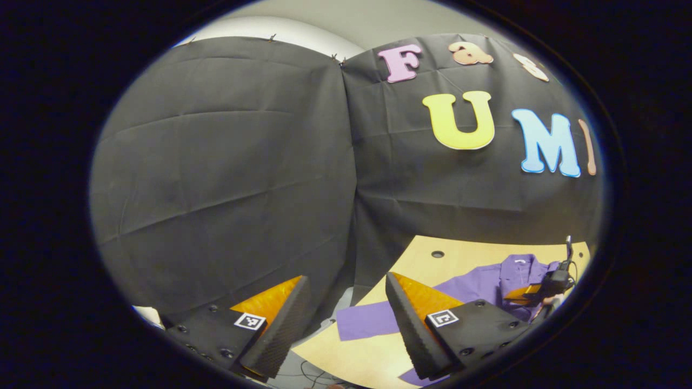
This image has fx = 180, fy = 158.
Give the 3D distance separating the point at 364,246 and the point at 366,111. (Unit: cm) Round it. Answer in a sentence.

Between the point at 364,246 and the point at 366,111, the distance is 108 cm.

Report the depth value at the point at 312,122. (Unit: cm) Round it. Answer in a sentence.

The distance between the lens and the point at 312,122 is 91 cm.

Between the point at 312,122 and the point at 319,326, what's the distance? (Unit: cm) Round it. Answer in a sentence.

Going straight from the point at 312,122 to the point at 319,326 covers 153 cm.

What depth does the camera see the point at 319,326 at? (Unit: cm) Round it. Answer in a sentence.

Seen from the camera, the point at 319,326 lies at a depth of 88 cm.

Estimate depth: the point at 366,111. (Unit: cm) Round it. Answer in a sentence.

The camera sees the point at 366,111 at a depth of 104 cm.

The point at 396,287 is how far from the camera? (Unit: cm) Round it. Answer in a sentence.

The point at 396,287 is at a depth of 12 cm.

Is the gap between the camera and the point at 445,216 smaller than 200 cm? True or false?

true

